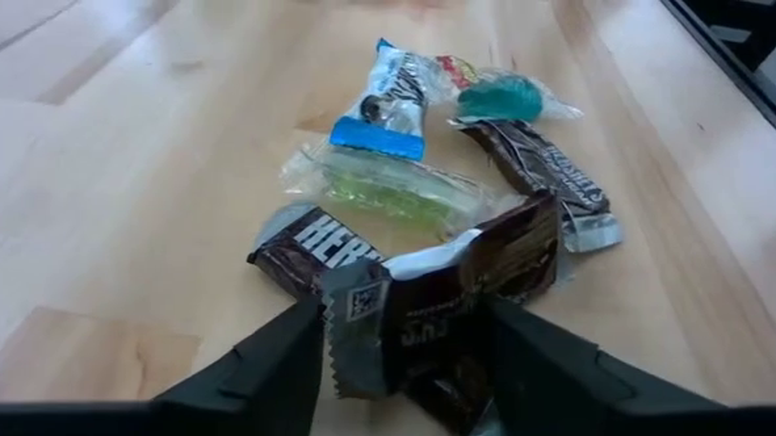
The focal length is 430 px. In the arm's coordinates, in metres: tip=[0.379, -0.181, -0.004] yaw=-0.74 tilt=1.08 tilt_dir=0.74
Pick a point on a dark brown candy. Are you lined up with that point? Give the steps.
Dark brown candy: pixel (466, 284)
Where the gripper would land if it went straight down: (402, 314)
Offset right in the image ~ 0.010 m
Offset up in the image ~ -0.005 m (as if seen from straight overhead; perspective puts the point's pixel above the landing spot)
Image right, in the arm's axes = (cos(yaw), sin(yaw)) = (cos(-0.74), sin(-0.74)) = (0.738, -0.674)
Image up, in the arm's axes = (-sin(yaw), cos(yaw)) = (0.674, 0.738)
Move = offset right * image right + offset up * image up = 0.010 * (0.738, -0.674) + (-0.005) * (0.674, 0.738) = (0.004, -0.010) m
Goal = tip + move = (0.379, -0.181) + (0.004, -0.010) = (0.383, -0.191) m
Distance to move = sqrt(0.004**2 + (-0.010)**2) = 0.011 m
Lined up (within 0.02 m)? 0.011 < 0.02, so yes
